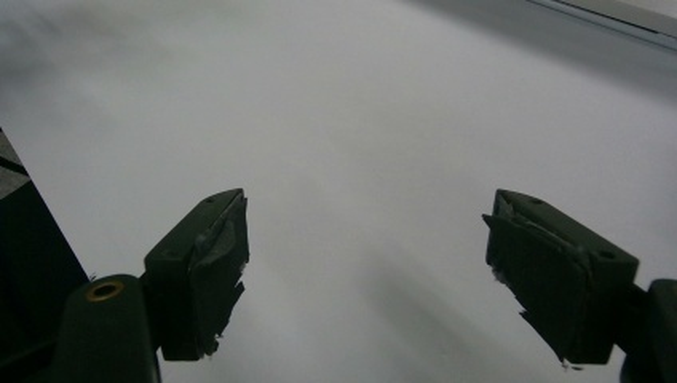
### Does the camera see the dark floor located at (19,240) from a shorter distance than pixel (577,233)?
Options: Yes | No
No

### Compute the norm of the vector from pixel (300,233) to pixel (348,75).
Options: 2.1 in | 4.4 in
4.4 in

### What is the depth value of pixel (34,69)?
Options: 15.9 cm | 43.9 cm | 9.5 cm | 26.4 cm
26.4 cm

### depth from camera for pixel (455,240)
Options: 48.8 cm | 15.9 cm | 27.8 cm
15.9 cm

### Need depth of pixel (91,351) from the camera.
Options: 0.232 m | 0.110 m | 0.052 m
0.052 m

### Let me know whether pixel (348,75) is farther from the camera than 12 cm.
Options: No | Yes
Yes

